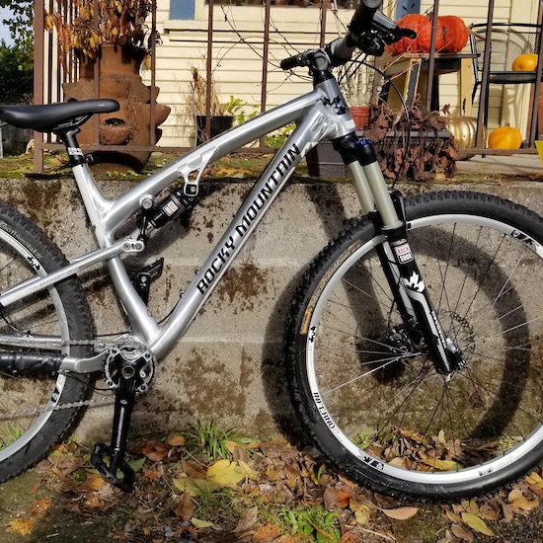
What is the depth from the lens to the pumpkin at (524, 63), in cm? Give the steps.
Edges: (512, 62), (538, 62)
Actual size parallel to the image plane ≈ 14.2 cm
Apparent size = 538 - 512 = 26 px
Focal length ≈ 590 px
Distance = focal length * actual size / apparent size = 590 * 14.2 / 26 = 322.2 cm
